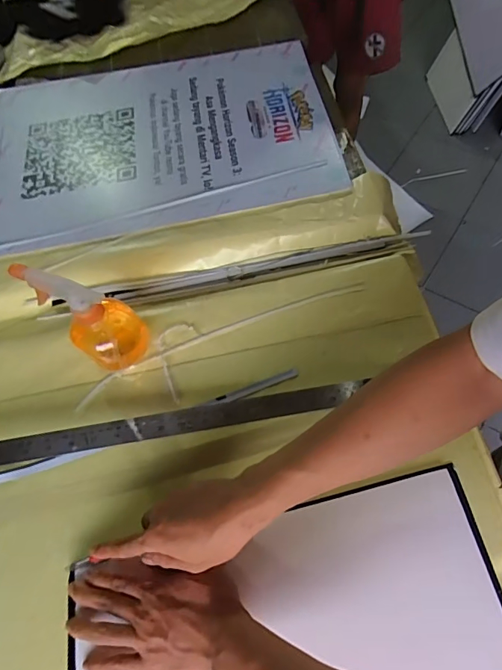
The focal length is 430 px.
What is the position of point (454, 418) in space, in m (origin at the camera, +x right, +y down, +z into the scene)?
(0.174, 0.072, 0.346)

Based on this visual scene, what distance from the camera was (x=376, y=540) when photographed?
1.434ft

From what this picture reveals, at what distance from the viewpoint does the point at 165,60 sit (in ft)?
2.98

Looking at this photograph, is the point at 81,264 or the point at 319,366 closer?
the point at 319,366

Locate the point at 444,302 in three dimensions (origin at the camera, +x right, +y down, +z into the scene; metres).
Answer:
(0.745, -0.119, 1.574)

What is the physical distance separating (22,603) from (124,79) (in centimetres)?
85.7

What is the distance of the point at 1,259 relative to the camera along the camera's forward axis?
702 mm

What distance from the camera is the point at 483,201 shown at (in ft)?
5.88

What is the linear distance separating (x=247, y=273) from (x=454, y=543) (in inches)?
17.64

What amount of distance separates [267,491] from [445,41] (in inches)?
95.98

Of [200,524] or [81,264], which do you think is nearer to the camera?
[200,524]

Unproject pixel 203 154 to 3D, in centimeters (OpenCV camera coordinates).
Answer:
(-7.2, -30.0, 75.7)

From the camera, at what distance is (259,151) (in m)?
0.74

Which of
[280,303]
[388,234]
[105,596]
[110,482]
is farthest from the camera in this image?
[388,234]

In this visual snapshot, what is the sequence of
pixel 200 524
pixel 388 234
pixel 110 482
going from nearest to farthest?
pixel 200 524 < pixel 110 482 < pixel 388 234

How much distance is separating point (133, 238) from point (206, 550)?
19.07 inches

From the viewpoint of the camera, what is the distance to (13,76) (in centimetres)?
94.0

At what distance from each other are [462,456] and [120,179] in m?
0.67

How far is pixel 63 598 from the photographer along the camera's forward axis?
0.47 m

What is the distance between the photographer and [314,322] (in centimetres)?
57.4

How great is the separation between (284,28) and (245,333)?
763mm

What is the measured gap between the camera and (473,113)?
190.4 centimetres
